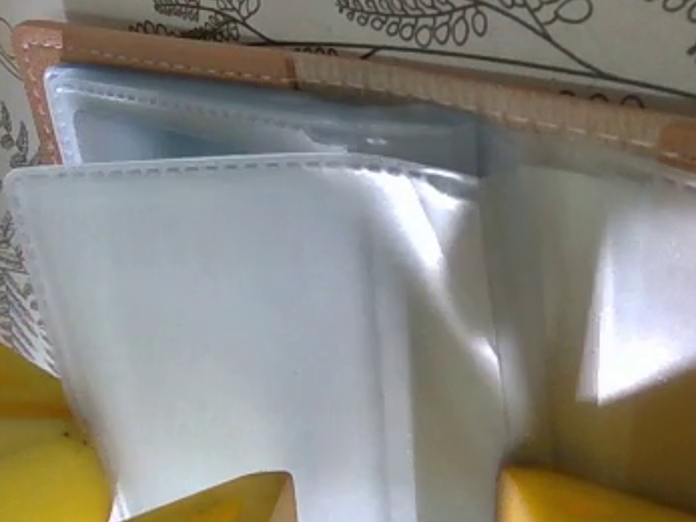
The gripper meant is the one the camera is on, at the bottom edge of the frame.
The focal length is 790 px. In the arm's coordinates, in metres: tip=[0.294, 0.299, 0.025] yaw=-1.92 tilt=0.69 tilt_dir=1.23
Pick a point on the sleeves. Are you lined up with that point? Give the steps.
Sleeves: pixel (265, 332)
Where the gripper would land if lowered vertically: (419, 486)
Gap right in the picture ≈ -0.019 m
Gap up in the picture ≈ 0.019 m
Picture right, in the arm's axes = (cos(yaw), sin(yaw)) = (cos(-1.92), sin(-1.92)) = (-0.342, -0.940)
Picture up, in the arm's axes = (-sin(yaw), cos(yaw)) = (0.940, -0.342)
Move = gap right * picture right + gap up * picture up = -0.019 * (-0.342, -0.940) + 0.019 * (0.940, -0.342) = (0.024, 0.011) m
Target = tip + move = (0.294, 0.299) + (0.024, 0.011) = (0.318, 0.310) m
Distance to move = sqrt(0.024^2 + 0.011^2) = 0.026 m
Lined up (within 0.02 m)? 0.026 >= 0.02, so no
